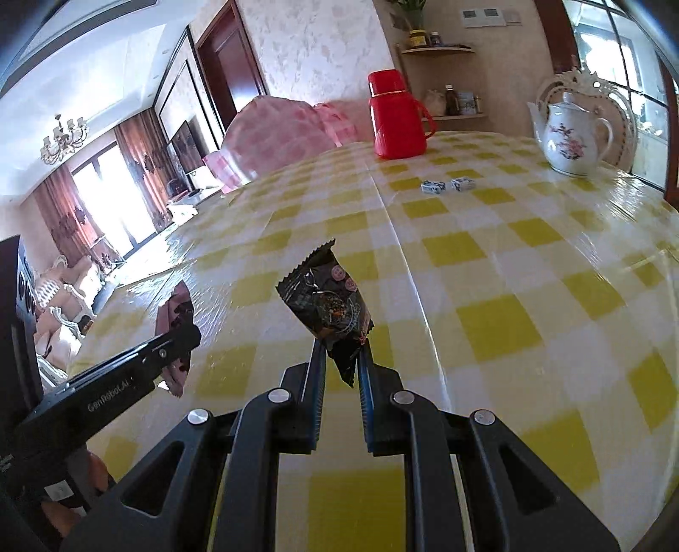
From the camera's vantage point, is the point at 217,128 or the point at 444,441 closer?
the point at 444,441

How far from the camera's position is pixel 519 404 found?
0.385 ft

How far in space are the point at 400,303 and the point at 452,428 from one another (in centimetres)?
15.4

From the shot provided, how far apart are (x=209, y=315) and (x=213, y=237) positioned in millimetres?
263

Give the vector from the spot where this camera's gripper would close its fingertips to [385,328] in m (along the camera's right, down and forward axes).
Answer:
(0.034, -0.001, 0.069)

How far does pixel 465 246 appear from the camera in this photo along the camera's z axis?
251mm

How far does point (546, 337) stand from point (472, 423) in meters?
0.141

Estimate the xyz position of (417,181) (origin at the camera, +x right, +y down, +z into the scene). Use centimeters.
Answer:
(13.7, -17.8, 42.6)

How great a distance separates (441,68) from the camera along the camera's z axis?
89.6cm

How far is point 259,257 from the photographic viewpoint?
348 mm

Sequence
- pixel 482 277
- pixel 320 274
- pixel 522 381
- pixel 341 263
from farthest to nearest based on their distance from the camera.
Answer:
pixel 341 263 > pixel 482 277 > pixel 522 381 > pixel 320 274

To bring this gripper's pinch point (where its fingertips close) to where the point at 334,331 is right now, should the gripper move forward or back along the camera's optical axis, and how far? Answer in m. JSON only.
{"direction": "back", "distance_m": 0.030}

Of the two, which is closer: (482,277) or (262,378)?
(262,378)

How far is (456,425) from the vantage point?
0.065 meters

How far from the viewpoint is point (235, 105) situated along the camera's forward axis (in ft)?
6.365

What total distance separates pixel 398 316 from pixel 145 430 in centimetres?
25.2

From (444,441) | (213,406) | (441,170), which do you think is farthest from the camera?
(441,170)

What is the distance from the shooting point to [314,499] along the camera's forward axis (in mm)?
109

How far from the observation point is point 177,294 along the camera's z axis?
165 millimetres

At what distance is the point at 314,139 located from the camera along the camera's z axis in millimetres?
1154

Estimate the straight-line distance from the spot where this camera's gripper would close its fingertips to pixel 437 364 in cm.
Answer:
7.3

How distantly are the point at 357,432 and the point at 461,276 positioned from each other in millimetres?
159

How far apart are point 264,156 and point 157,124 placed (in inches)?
184.99

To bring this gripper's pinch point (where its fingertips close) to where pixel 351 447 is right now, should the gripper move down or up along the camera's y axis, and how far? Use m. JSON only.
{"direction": "down", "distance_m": 0.060}

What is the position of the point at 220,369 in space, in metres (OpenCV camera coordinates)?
(-0.104, 0.077, 0.204)

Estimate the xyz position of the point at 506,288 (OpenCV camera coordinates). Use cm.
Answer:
(14.2, 0.5, 19.2)

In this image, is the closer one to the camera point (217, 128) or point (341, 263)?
point (341, 263)
